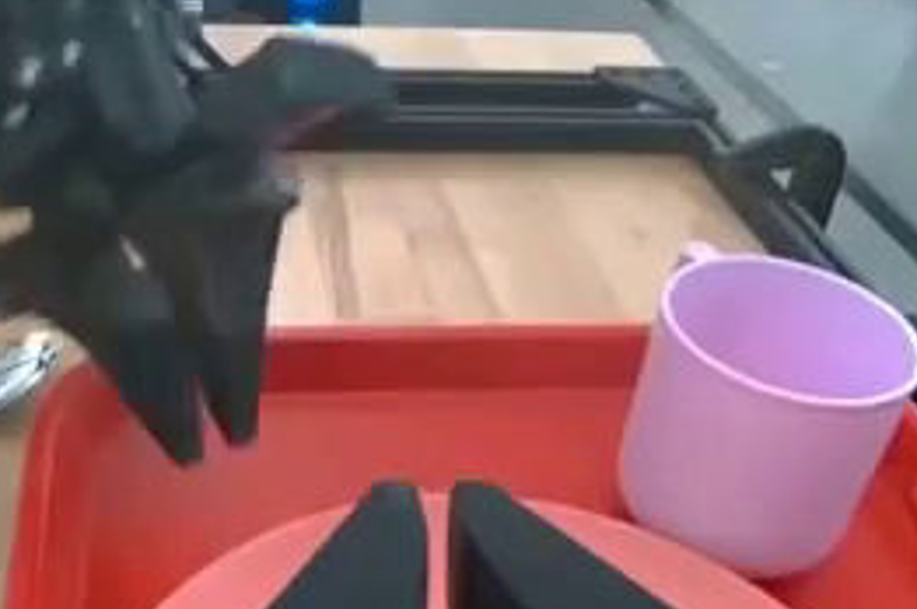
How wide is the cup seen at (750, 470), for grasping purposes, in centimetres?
About 8.4 cm across.
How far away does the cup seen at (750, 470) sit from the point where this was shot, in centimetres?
Estimated at 38.0 cm.
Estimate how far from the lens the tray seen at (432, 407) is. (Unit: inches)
I'd estimate 18.6 in.
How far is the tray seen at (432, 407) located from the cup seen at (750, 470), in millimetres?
Best guess: 137 mm.
